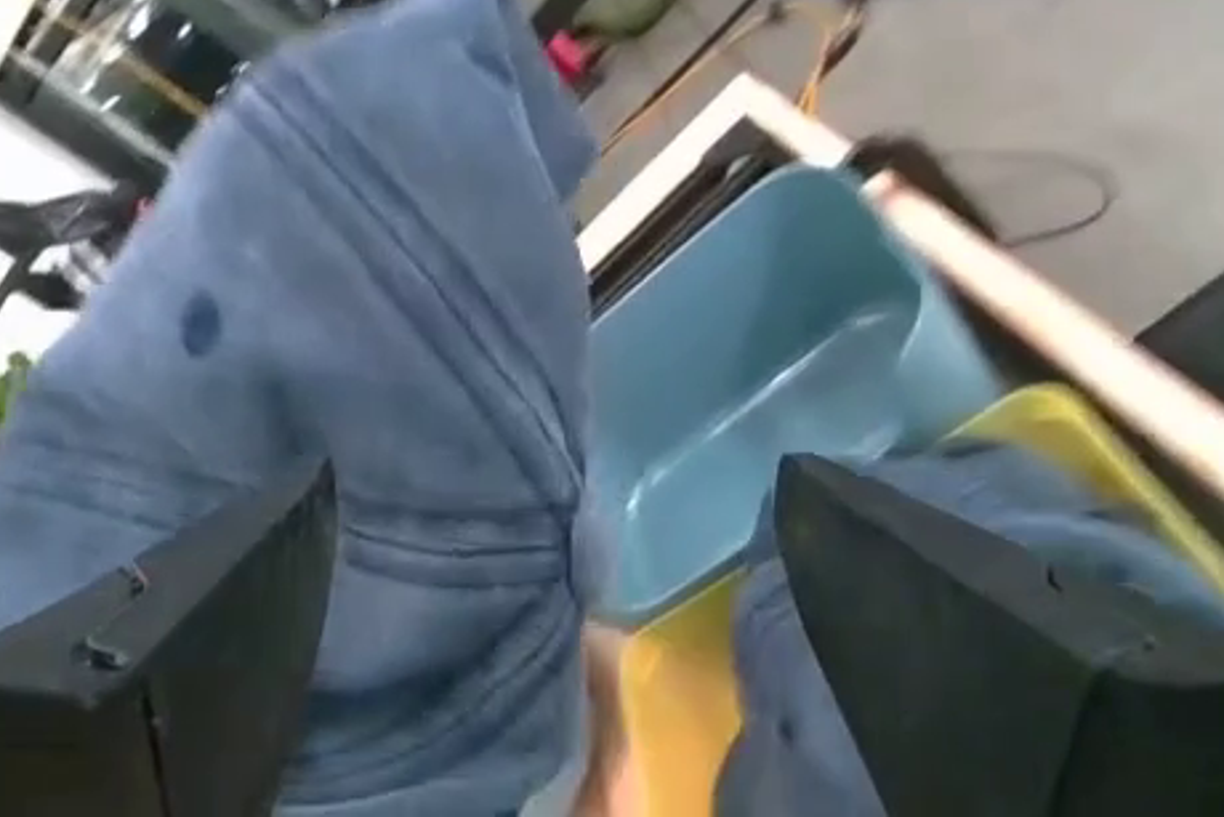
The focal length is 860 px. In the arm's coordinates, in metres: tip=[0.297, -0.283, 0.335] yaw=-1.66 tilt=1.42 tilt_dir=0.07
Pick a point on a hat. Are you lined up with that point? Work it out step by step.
Hat: pixel (368, 365)
Where the gripper would land, going straight down: (590, 499)
Gap right in the image ≈ -0.013 m
Gap up in the image ≈ 0.016 m
Image right, in the arm's axes = (cos(yaw), sin(yaw)) = (cos(-1.66), sin(-1.66)) = (-0.089, -0.996)
Image up, in the arm's axes = (-sin(yaw), cos(yaw)) = (0.996, -0.089)
Move = gap right × image right + gap up × image up = -0.013 × (-0.089, -0.996) + 0.016 × (0.996, -0.089) = (0.017, 0.012) m
Goal = tip + move = (0.297, -0.283) + (0.017, 0.012) = (0.314, -0.271) m
Length of the move = √(0.017² + 0.012²) = 0.021 m
Lined up (within 0.02 m)? 0.021 ≥ 0.02, so no
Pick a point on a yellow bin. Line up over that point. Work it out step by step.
Yellow bin: pixel (1063, 427)
Where the gripper would land, going straight down: (590, 499)
Gap right in the image ≈ 0.056 m
Gap up in the image ≈ 0.201 m
Image right, in the arm's axes = (cos(yaw), sin(yaw)) = (cos(-1.66), sin(-1.66)) = (-0.089, -0.996)
Image up, in the arm's axes = (-sin(yaw), cos(yaw)) = (0.996, -0.089)
Move = gap right × image right + gap up × image up = 0.056 × (-0.089, -0.996) + 0.201 × (0.996, -0.089) = (0.195, -0.074) m
Goal = tip + move = (0.297, -0.283) + (0.195, -0.074) = (0.492, -0.357) m
Length of the move = √(0.195² + (-0.074)²) = 0.209 m
Lined up already (within 0.02 m)? 0.209 ≥ 0.02, so no
